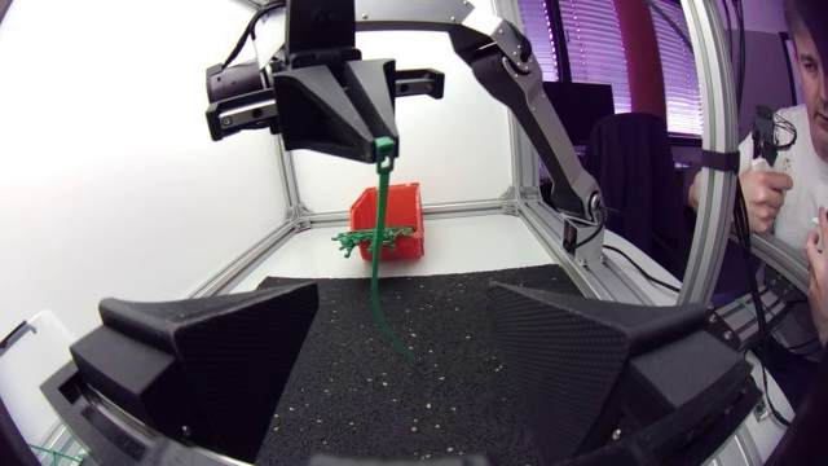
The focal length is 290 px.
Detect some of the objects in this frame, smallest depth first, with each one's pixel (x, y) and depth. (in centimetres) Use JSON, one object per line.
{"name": "black speckled mat", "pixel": [348, 392], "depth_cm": 27.6}
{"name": "red plastic bin", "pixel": [404, 207], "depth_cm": 76.4}
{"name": "black office chair", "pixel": [629, 155], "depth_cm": 84.6}
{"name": "black monitor", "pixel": [578, 106], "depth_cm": 164.3}

